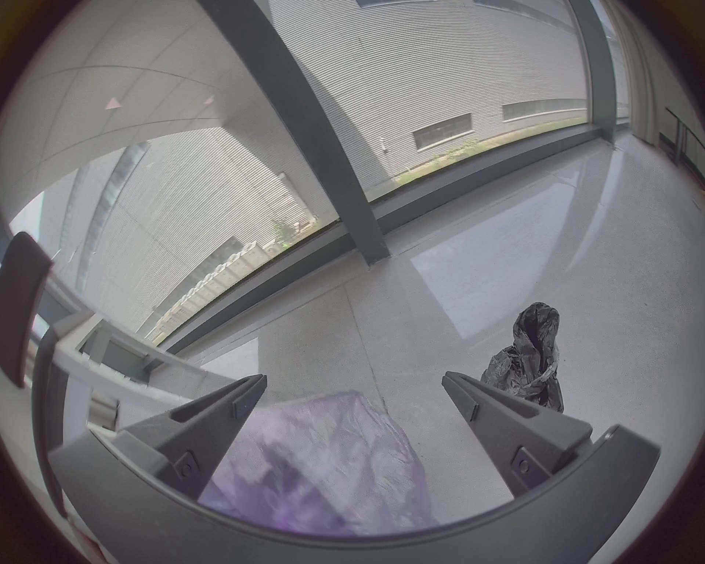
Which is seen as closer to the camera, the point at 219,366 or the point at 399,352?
the point at 399,352

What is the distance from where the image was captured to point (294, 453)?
0.903 feet

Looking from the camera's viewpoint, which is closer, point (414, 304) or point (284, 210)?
point (414, 304)

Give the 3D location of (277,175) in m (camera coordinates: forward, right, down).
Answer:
(0.417, -0.183, -0.263)

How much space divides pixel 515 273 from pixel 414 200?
29.7cm

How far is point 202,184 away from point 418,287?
57.9cm

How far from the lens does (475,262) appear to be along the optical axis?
1.184 feet

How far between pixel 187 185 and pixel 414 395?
68.7 cm

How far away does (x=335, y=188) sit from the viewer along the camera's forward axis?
32.8 centimetres

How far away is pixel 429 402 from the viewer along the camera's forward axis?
26.7 cm

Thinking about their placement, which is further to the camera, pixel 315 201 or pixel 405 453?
pixel 315 201

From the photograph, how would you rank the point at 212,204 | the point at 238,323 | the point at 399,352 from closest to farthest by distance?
the point at 399,352 < the point at 212,204 < the point at 238,323

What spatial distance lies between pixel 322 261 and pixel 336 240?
3.05 inches

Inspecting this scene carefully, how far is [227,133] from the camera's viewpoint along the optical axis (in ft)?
1.036

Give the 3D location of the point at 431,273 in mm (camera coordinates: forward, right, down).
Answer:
(396, 176, -19)

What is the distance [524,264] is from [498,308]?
0.399 ft

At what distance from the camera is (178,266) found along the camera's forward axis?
0.498m

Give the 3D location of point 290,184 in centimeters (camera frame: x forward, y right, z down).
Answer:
(44.2, -15.3, -24.8)

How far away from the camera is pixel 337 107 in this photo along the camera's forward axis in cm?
33.5

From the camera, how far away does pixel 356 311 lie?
42.5 cm

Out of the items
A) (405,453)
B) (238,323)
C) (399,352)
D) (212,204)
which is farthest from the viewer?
(238,323)

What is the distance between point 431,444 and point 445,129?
0.710m

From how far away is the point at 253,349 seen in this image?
48.5cm
